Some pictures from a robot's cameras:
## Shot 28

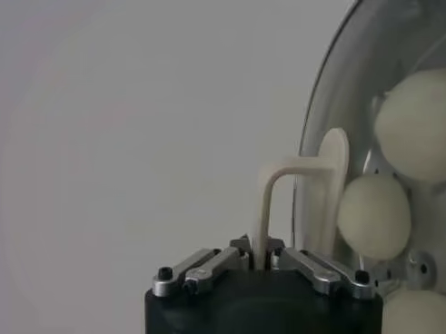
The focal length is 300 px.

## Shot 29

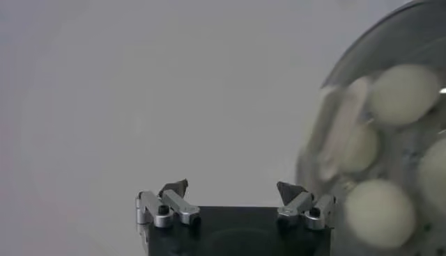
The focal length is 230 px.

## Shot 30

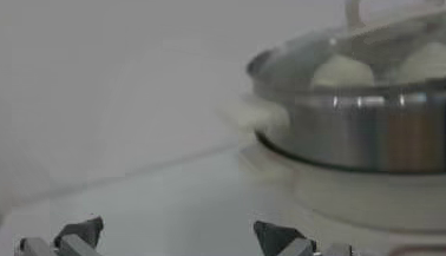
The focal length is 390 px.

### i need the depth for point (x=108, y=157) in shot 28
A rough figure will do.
482 mm

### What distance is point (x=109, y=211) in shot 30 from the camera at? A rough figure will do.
624 mm

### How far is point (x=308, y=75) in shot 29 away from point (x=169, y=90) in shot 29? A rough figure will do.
351 mm

